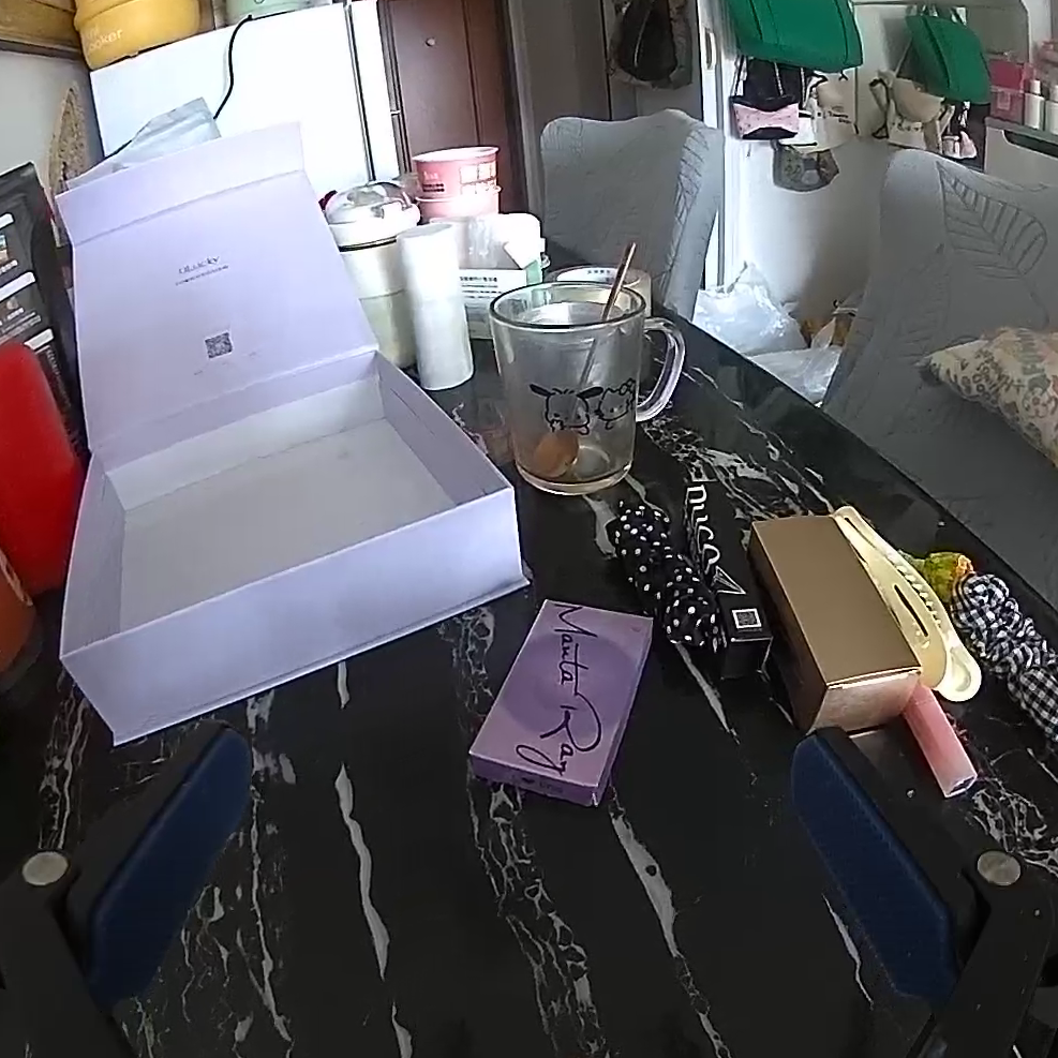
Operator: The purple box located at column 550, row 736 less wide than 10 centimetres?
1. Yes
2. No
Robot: 1
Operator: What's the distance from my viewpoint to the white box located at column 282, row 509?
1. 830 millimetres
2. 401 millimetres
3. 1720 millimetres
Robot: 2
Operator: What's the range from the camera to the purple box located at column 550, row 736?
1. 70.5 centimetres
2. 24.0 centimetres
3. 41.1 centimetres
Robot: 2
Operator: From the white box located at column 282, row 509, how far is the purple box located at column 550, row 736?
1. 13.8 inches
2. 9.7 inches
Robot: 2
